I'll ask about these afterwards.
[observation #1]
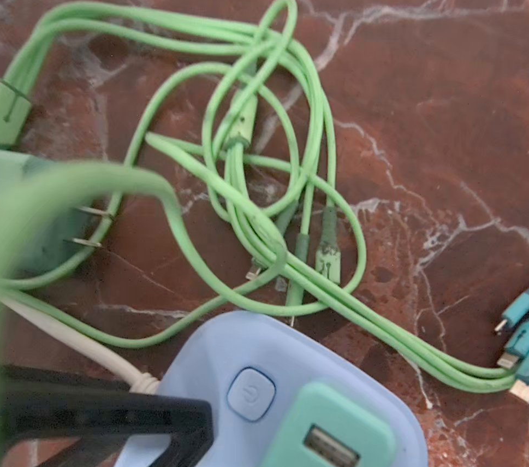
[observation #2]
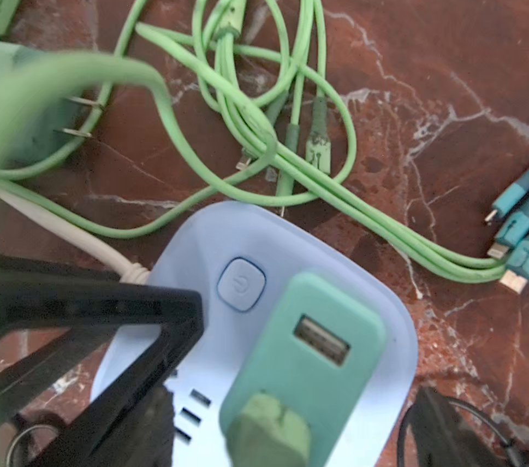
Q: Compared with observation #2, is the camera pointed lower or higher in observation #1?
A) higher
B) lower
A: A
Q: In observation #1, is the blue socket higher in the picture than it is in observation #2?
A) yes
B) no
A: B
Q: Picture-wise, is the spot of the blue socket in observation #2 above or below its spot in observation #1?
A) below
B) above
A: B
